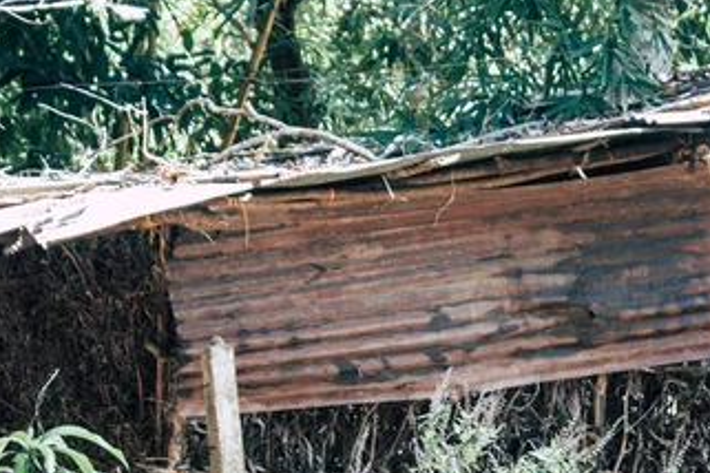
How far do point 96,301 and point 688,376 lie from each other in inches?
95.6

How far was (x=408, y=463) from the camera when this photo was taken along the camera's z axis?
12302mm

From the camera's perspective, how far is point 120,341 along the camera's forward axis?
1229 cm

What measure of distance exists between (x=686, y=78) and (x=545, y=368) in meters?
3.98

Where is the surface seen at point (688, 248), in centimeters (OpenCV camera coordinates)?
(133, 5, 1275)

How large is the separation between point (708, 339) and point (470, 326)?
1.06 meters

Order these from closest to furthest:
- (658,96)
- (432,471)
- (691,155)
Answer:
(432,471) < (691,155) < (658,96)

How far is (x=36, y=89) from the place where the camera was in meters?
19.8

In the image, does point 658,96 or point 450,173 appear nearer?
point 450,173

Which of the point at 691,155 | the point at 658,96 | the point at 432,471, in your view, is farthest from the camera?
the point at 658,96

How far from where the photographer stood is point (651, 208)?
12.7m

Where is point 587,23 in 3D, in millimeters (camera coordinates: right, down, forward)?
(1411, -1297, 19388)

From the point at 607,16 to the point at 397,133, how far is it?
265 cm

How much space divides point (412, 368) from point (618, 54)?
3.30 metres

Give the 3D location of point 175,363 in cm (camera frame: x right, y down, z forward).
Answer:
(-67, 47, 1190)

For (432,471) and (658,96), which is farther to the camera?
(658,96)

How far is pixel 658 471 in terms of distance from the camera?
12.9m

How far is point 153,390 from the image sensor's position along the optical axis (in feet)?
39.7

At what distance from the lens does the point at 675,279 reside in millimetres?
12707

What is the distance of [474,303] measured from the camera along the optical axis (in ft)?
40.5

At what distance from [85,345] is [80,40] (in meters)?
7.00

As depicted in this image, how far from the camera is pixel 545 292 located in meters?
12.4

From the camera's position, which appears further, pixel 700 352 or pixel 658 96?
pixel 658 96
